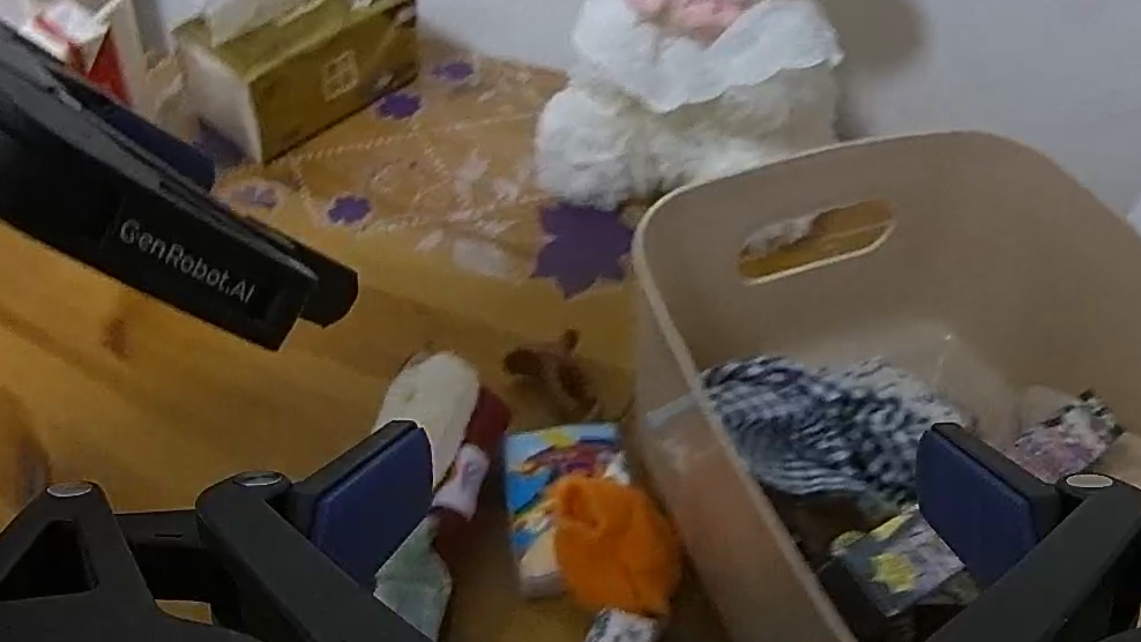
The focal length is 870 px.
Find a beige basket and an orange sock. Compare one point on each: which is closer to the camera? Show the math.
Beige basket: pixel (990, 276), depth ≈ 39.1 cm
Orange sock: pixel (618, 552), depth ≈ 28.2 cm
Comparison: 28.2 < 39.1
Closer: orange sock
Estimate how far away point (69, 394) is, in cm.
33.0
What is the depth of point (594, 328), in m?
0.405
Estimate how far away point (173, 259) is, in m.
0.147
